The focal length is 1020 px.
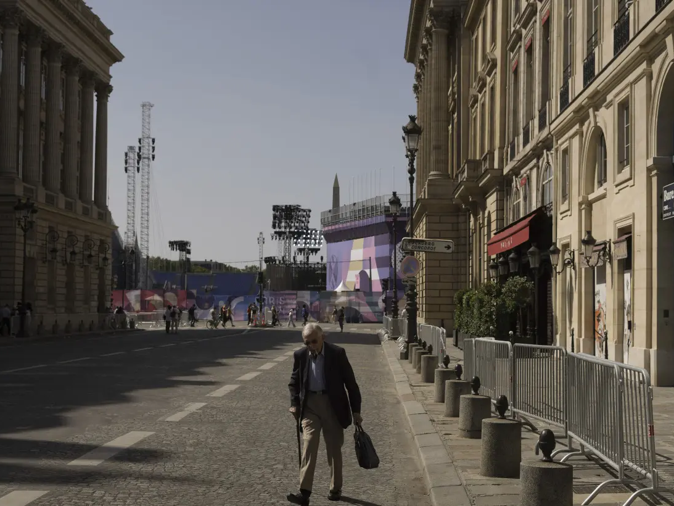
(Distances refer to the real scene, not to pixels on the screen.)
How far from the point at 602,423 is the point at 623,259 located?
13.8 metres

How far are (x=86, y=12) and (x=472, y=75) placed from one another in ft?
94.5

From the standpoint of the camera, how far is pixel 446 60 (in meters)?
55.4

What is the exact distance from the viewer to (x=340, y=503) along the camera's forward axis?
26.1 ft

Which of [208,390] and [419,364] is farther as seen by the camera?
[419,364]

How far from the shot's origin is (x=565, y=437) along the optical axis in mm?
10609

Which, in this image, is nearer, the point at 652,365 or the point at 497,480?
the point at 497,480

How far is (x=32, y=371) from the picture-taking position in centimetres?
2086

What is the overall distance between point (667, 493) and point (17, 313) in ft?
147

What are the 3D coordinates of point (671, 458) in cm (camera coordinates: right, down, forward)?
(305, 187, 930)

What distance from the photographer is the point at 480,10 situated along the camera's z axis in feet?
149

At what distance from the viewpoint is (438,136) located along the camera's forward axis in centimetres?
5632

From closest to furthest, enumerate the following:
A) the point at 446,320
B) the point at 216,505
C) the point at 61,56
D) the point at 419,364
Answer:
the point at 216,505
the point at 419,364
the point at 446,320
the point at 61,56

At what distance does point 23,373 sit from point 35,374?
0.61 meters

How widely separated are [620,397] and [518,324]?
25120 mm

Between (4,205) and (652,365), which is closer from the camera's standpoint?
(652,365)

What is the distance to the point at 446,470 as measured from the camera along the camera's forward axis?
8.85 metres

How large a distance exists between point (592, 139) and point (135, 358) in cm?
1297

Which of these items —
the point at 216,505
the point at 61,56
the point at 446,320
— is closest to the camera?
the point at 216,505

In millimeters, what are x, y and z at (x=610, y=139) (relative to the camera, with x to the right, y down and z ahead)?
(5760, -2386, 21526)

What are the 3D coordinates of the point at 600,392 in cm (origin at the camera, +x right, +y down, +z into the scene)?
(198, 105, 766)

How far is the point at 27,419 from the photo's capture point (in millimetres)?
12555

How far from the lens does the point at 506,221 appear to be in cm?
3839
